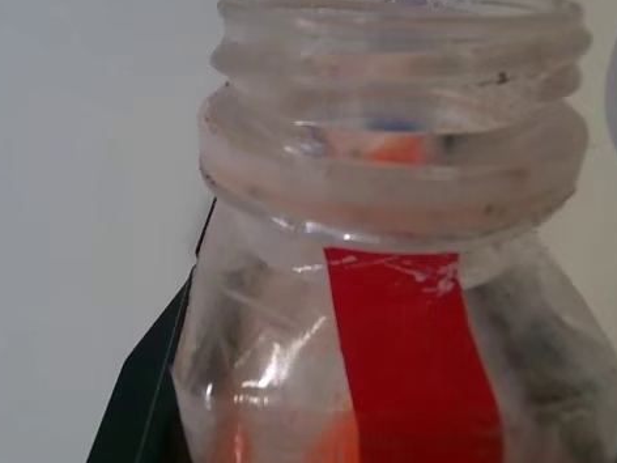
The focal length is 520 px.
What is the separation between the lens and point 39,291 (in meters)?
0.51

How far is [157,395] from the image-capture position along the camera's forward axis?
0.07 metres

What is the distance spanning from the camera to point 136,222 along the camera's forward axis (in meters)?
0.54

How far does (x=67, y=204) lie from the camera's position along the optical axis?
0.53 meters

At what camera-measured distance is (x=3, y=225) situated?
0.51 metres

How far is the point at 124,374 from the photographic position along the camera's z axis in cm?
7.1

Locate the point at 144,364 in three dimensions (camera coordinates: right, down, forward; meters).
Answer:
(-0.022, 0.018, 0.071)

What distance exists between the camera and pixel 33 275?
513 mm

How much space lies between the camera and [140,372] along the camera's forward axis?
0.228 feet

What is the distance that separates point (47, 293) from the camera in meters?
0.51
